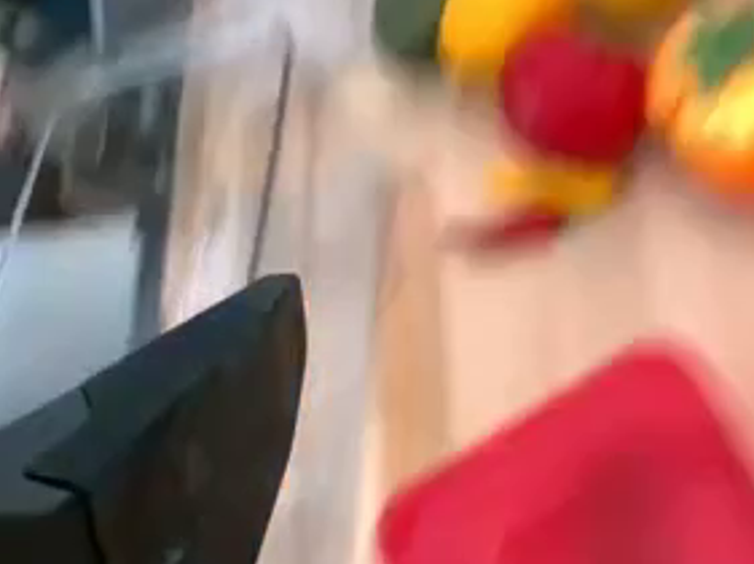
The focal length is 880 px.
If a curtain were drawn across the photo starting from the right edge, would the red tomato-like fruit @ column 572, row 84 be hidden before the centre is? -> Yes
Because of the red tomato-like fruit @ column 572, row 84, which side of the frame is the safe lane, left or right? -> Left
